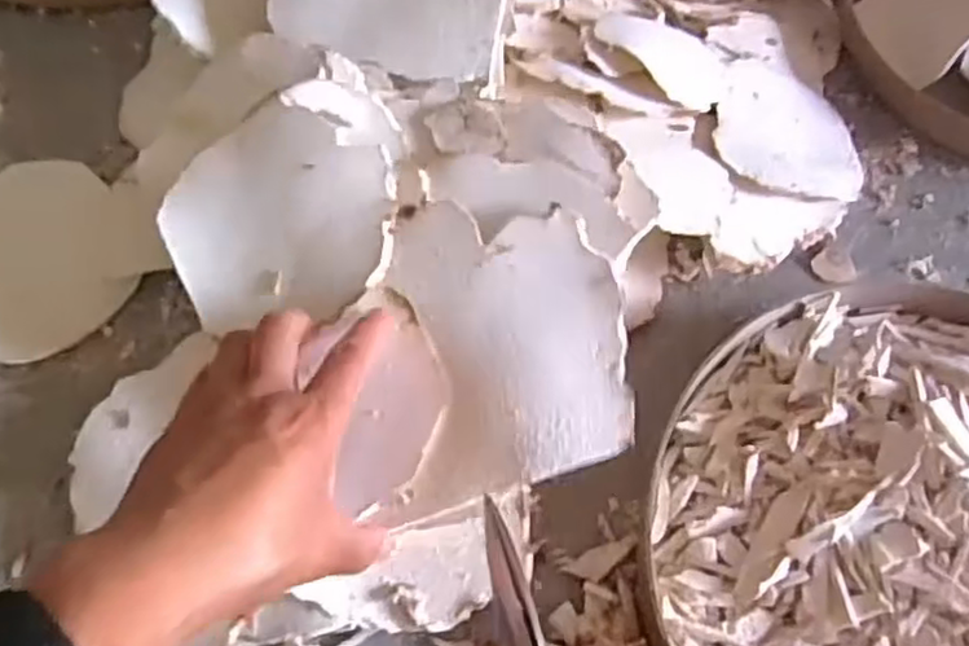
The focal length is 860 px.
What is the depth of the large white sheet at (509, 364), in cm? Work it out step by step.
Edges: (430, 204), (427, 522)
Physical size ≈ 15.6 cm
Size in pixels = √((430 - 427)² + (522 - 204)²) = 318 px
Depth = focal length × physical size / size in pixels = 860 × 15.6 / 318 = 42.2 cm
